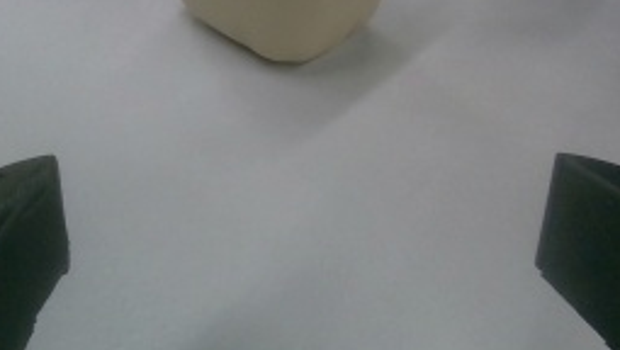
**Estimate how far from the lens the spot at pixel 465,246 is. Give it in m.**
Around 0.192 meters.

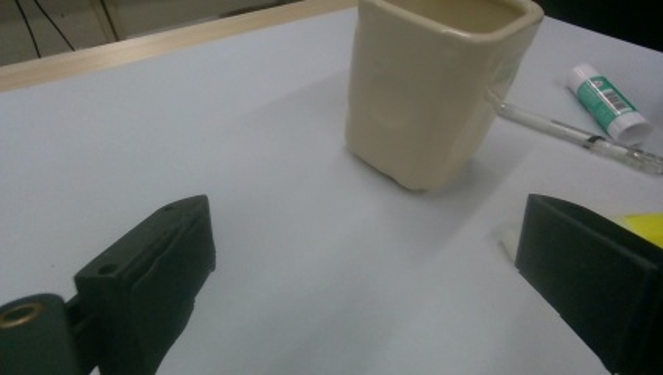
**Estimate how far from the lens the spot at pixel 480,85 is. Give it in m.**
Around 0.168 meters.

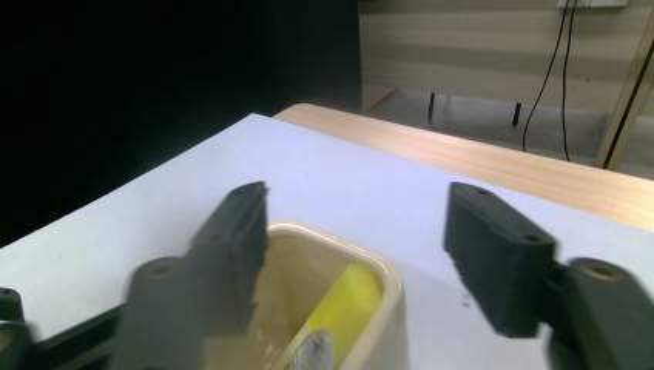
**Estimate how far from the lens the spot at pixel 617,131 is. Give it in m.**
Around 1.161 meters.

